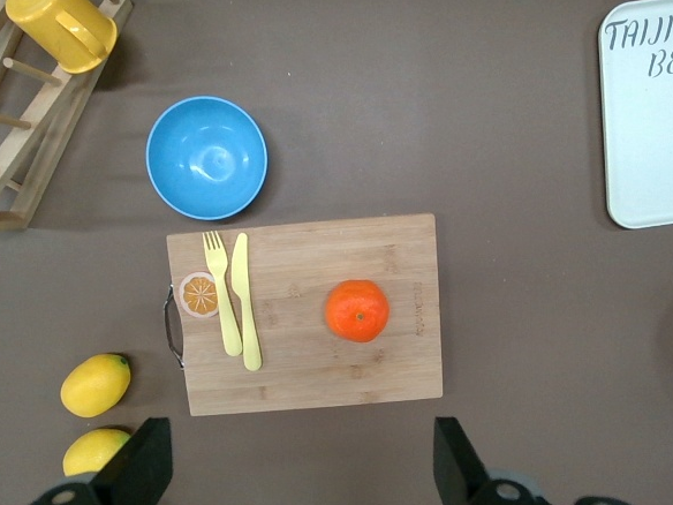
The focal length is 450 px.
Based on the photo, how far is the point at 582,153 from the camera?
1.807 feet

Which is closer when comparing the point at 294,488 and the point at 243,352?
the point at 243,352

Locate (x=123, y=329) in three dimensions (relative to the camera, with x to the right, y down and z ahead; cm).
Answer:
(-27.3, 9.8, 56.7)

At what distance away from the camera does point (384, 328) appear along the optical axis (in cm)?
51.7

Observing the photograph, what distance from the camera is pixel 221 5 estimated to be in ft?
1.714

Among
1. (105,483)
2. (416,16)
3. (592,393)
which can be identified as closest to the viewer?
(105,483)

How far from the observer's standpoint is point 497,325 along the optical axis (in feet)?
1.886

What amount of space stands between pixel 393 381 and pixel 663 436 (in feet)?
1.237

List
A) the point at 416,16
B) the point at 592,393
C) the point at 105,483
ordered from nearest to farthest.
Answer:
1. the point at 105,483
2. the point at 416,16
3. the point at 592,393

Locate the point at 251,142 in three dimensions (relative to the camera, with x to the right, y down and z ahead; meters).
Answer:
(-0.097, -0.126, 0.513)

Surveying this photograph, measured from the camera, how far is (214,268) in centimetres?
53.9

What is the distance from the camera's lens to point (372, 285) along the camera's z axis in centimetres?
52.5

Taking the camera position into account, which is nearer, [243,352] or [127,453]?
[127,453]

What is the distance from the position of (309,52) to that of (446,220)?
26.1cm

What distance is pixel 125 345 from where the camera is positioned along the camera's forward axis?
0.569 metres

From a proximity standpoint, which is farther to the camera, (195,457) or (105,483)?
(195,457)

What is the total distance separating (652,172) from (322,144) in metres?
0.410

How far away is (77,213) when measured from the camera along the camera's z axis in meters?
0.548

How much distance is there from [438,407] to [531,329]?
0.159 m

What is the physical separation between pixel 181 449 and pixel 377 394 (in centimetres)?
27.2

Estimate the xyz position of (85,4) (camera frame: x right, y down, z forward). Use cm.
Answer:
(-24.9, -24.7, 44.1)

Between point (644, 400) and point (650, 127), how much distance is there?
0.353m

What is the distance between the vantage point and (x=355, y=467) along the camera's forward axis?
23.41 inches
